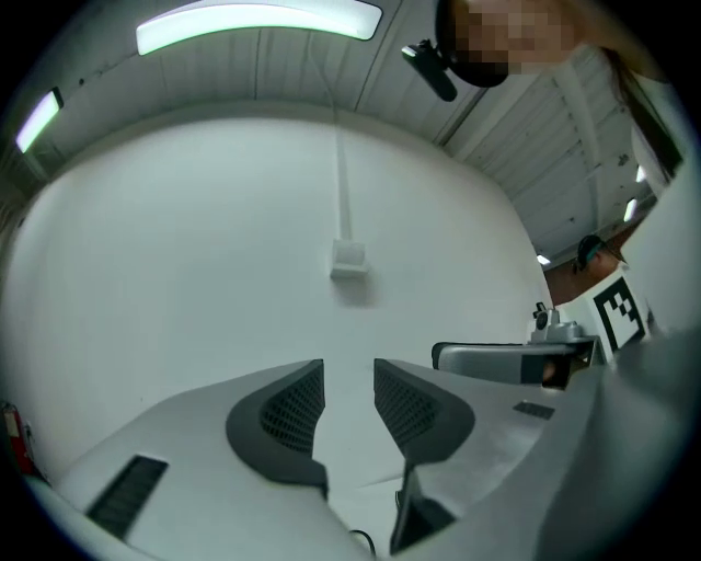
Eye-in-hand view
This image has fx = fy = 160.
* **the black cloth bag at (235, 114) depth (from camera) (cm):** no black cloth bag visible
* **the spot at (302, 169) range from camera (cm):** 50.3
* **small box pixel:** (348, 260)
